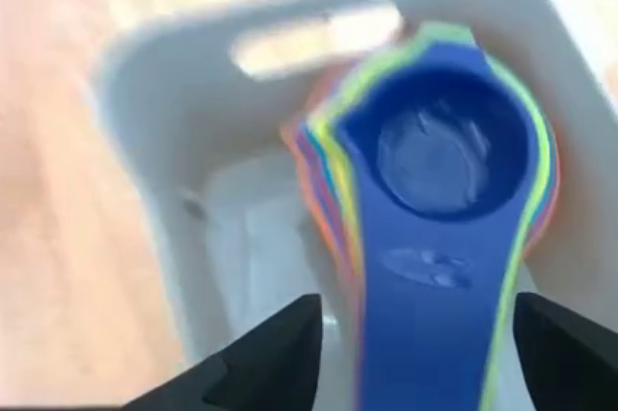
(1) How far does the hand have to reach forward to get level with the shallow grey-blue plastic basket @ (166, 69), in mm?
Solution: About 43mm.
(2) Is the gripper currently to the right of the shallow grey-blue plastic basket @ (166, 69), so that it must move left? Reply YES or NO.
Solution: YES.
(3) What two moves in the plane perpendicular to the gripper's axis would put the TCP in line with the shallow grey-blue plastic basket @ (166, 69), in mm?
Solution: Left by 68mm / up by 52mm.
